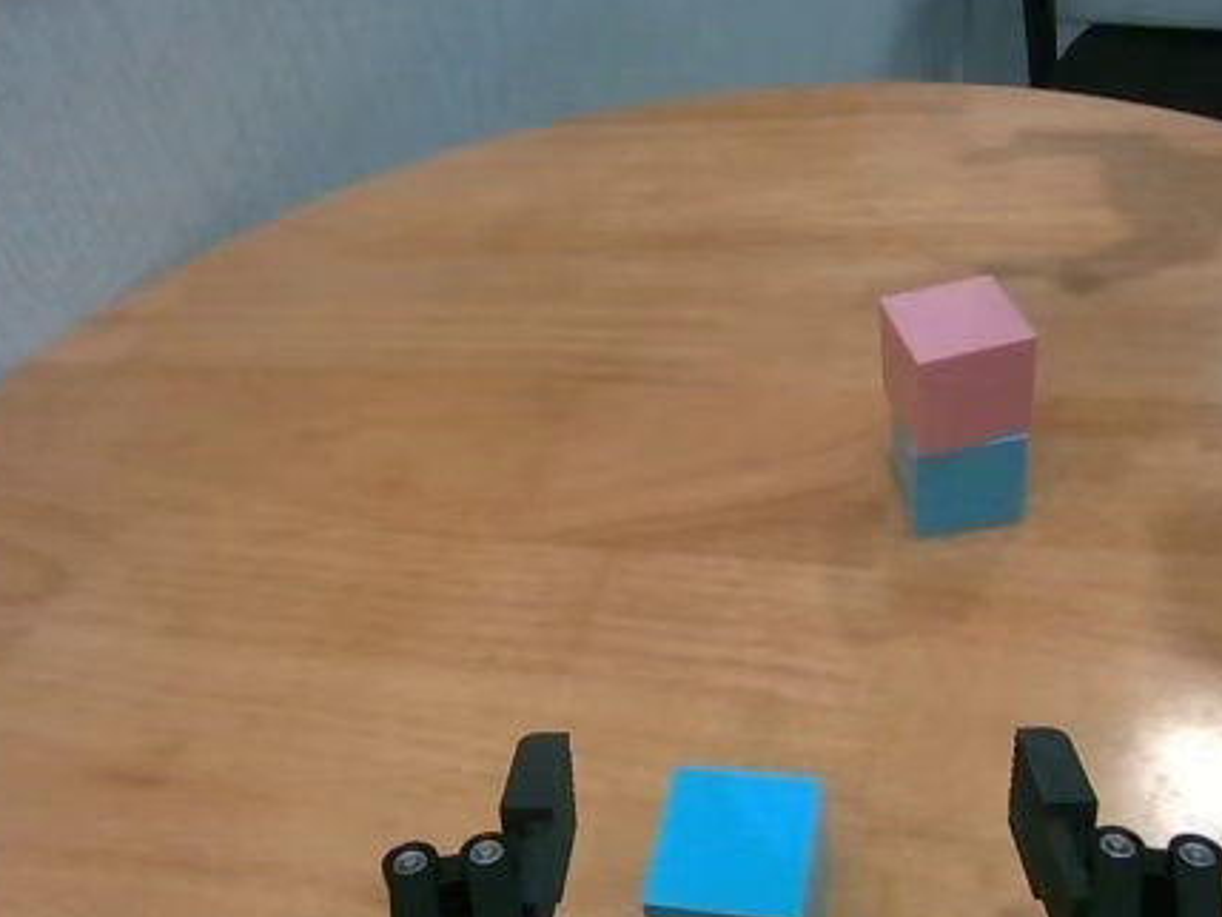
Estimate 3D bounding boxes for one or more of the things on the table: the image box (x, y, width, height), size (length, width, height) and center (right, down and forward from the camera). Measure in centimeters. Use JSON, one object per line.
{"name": "blue cube", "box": [892, 427, 136, 111], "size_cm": [3.4, 1.4, 2.8], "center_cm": [9.1, 0.9, 28.7]}

